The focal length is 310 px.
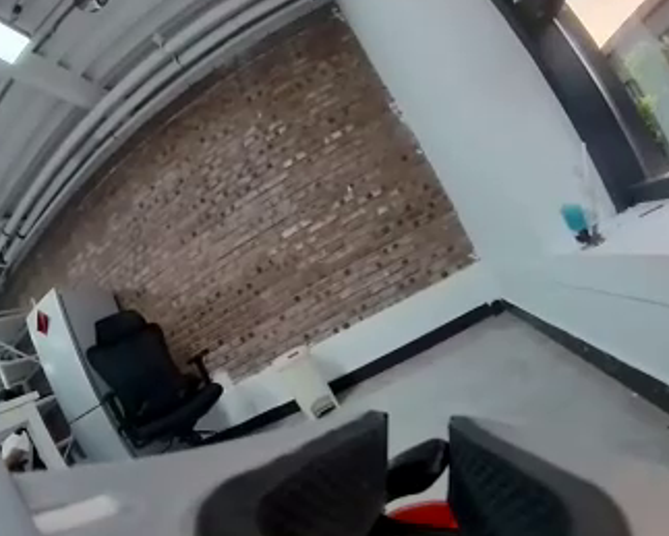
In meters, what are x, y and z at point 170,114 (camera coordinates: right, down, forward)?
(-1.347, -1.184, 2.334)

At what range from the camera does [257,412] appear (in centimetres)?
220.7

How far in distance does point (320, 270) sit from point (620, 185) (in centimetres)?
171.6

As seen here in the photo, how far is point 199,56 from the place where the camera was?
2055 millimetres

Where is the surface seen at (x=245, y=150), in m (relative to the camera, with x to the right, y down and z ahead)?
(-0.646, -0.816, 2.169)

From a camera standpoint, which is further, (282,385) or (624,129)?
(282,385)

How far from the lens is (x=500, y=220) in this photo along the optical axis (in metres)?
1.057

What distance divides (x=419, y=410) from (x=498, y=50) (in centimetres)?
132.4

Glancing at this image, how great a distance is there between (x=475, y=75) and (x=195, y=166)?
2.110 meters

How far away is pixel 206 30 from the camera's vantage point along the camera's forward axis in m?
1.829

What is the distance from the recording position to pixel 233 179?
2203mm

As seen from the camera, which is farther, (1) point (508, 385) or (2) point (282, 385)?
(2) point (282, 385)

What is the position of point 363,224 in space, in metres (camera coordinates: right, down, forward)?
(0.178, -0.277, 1.981)

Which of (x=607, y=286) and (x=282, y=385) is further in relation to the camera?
(x=282, y=385)

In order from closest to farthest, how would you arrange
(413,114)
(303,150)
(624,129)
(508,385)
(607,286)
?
(607,286), (624,129), (508,385), (413,114), (303,150)

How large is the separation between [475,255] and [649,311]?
1.485 m

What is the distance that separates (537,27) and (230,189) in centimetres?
203.6

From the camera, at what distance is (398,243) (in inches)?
75.93

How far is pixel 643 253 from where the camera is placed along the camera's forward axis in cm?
34.1

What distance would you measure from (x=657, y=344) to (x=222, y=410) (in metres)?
2.568

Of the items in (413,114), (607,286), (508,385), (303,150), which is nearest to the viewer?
(607,286)

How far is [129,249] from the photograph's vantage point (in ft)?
8.147

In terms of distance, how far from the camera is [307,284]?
2.098 m
